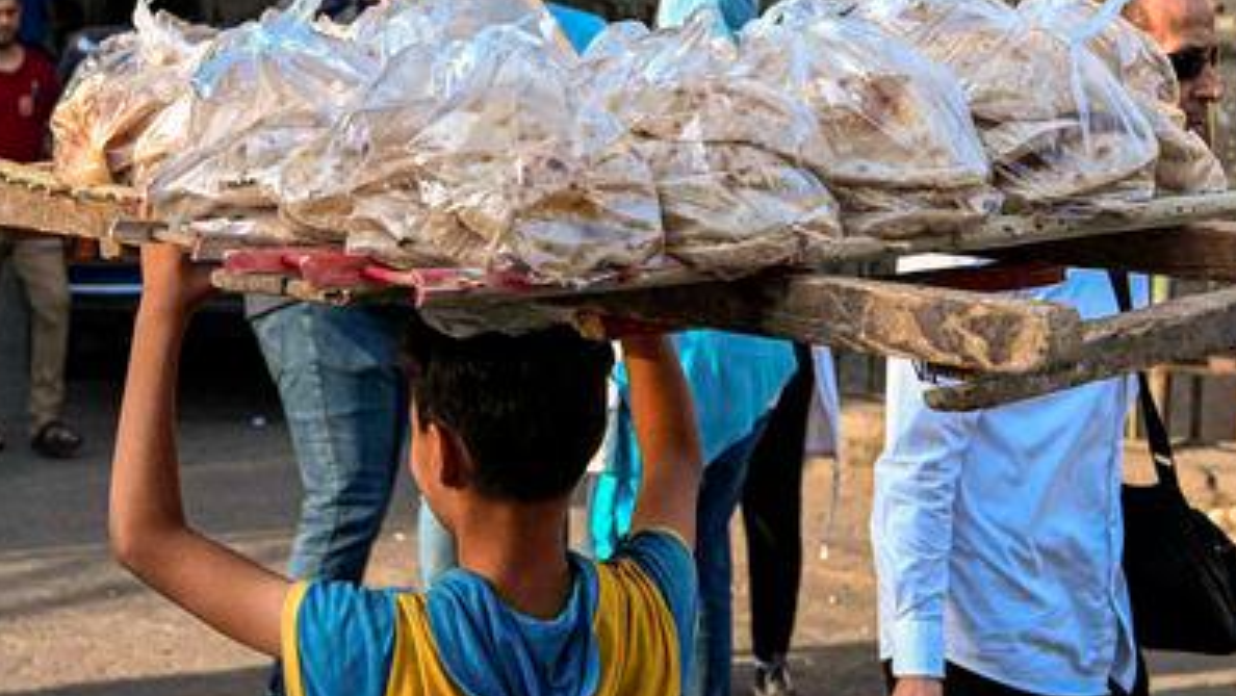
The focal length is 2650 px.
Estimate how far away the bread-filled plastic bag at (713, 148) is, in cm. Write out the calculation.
Edges: (676, 26), (783, 266)
Actual size ~ 24.6 cm
Apparent size = sqrt((783 - 676)**2 + (266 - 26)**2) = 263 px
Distance = focal length * actual size / apparent size = 2650 * 24.6 / 263 = 247.9 cm
